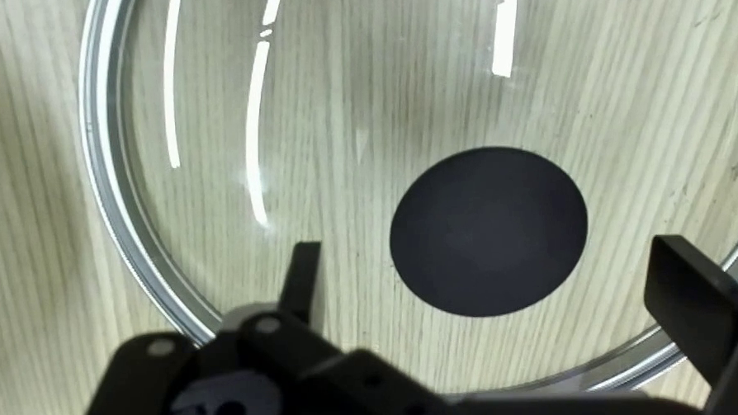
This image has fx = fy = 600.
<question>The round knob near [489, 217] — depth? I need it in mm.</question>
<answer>173 mm.</answer>
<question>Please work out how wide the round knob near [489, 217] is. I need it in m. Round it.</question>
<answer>0.06 m.</answer>
